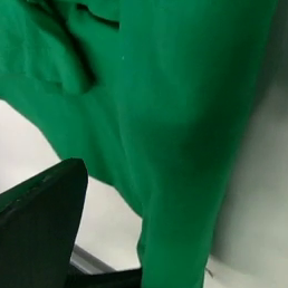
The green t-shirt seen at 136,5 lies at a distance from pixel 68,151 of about 198 mm.
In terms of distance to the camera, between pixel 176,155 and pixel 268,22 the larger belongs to pixel 176,155.
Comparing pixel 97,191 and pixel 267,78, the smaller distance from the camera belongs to pixel 267,78.
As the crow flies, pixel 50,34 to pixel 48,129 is 126 mm.
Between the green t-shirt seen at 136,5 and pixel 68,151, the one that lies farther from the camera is pixel 68,151.
